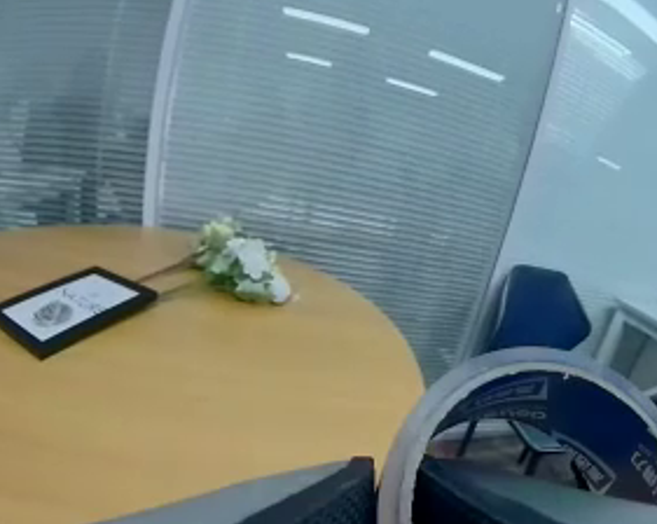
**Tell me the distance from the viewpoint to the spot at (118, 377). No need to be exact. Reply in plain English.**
361 mm.

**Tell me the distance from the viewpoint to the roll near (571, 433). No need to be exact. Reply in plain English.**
102 mm.

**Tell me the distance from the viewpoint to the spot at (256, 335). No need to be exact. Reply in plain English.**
509 mm.

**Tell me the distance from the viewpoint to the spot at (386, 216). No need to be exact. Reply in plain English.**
1020 mm.

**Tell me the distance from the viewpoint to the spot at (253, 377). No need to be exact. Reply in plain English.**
415 mm.

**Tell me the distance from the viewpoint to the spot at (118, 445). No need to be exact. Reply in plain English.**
276 mm.

